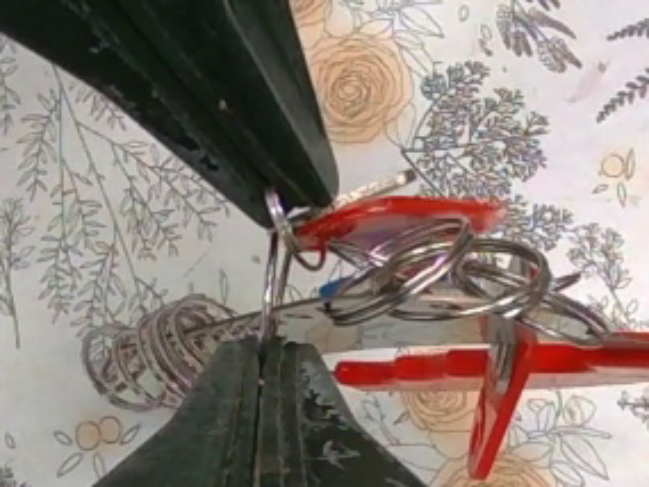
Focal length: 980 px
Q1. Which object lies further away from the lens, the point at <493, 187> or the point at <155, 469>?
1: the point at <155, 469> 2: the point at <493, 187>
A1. 2

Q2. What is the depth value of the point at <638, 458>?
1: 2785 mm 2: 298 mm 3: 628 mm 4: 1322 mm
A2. 2

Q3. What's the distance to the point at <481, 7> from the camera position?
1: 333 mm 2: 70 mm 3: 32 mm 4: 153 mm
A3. 1

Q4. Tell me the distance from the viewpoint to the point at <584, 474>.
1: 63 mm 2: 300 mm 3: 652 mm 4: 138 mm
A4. 2

